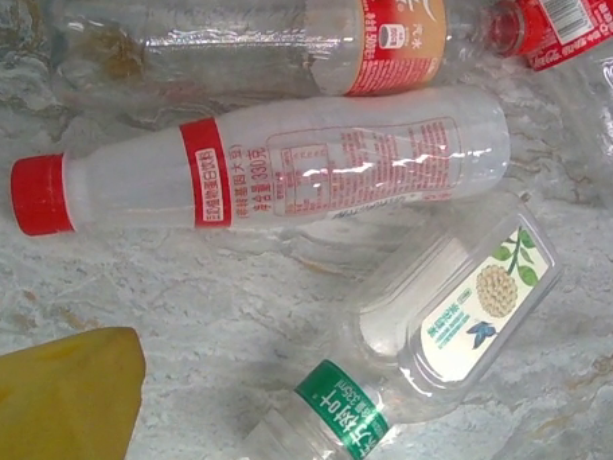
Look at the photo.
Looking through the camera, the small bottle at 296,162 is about 8 inches away.
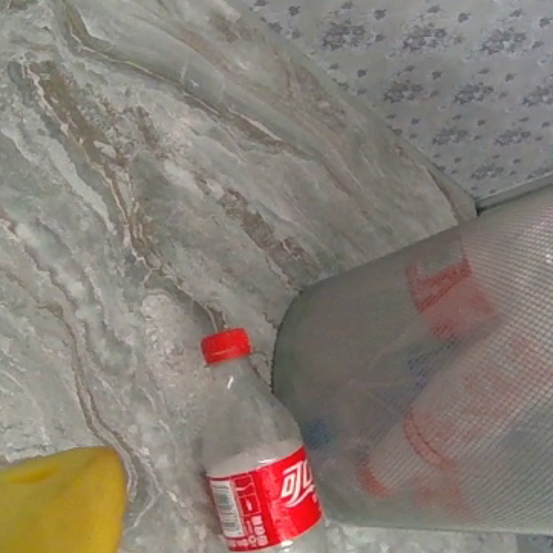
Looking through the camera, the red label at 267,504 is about 14 inches away.
